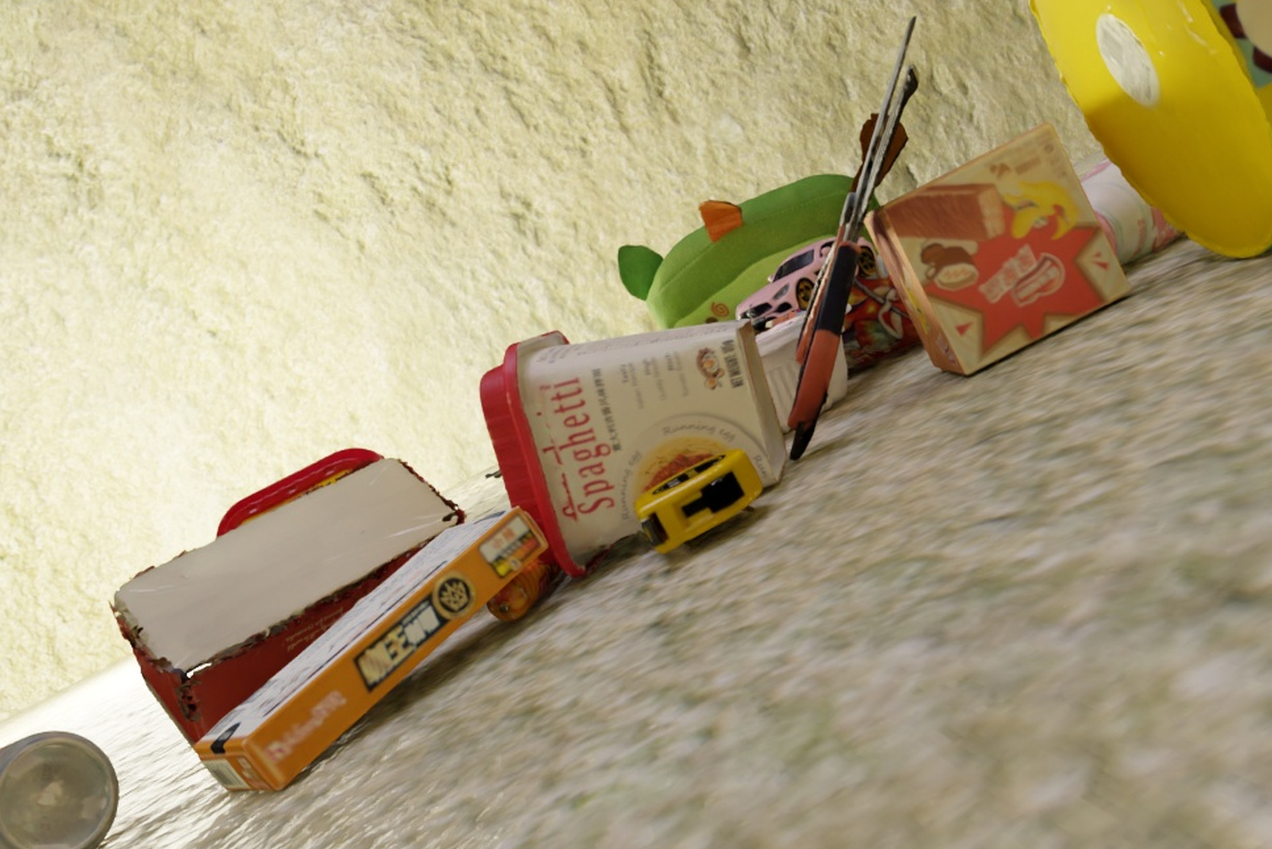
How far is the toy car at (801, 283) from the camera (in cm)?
77.1
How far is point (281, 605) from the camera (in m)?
0.59
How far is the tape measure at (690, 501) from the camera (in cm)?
51.9
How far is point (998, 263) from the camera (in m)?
0.58
